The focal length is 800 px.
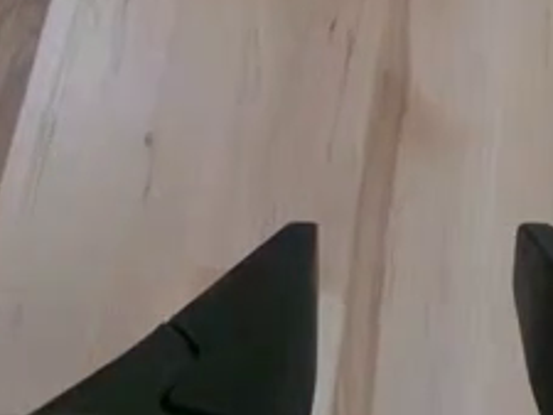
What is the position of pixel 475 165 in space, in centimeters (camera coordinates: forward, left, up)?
(22.4, -5.7, 1.2)

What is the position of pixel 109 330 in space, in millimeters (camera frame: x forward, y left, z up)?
(185, 36, -27)

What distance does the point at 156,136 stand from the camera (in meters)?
0.20

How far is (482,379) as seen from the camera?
21.4 cm

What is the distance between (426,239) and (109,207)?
83 mm

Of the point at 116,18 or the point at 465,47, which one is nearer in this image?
the point at 116,18

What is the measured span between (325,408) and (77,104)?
94mm

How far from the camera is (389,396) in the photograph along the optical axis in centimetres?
20.5

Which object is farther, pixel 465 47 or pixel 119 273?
pixel 465 47

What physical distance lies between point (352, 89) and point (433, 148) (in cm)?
2.9

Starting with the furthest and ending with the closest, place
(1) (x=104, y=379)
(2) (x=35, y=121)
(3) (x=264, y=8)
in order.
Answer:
1. (3) (x=264, y=8)
2. (2) (x=35, y=121)
3. (1) (x=104, y=379)

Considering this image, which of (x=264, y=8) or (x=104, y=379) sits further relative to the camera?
(x=264, y=8)

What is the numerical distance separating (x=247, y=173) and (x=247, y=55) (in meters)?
0.03

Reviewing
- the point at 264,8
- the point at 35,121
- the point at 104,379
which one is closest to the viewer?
the point at 104,379

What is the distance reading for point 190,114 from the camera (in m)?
0.20

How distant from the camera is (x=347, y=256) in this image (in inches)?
8.13

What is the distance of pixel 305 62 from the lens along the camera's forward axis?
0.691 ft

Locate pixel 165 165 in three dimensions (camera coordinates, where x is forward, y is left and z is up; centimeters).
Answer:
(19.4, 2.6, 1.0)

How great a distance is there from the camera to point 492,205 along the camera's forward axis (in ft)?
0.73

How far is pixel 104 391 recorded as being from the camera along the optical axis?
65 mm

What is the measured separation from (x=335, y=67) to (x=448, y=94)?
0.117 feet

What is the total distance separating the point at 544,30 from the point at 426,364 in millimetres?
110

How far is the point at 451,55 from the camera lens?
0.743 ft
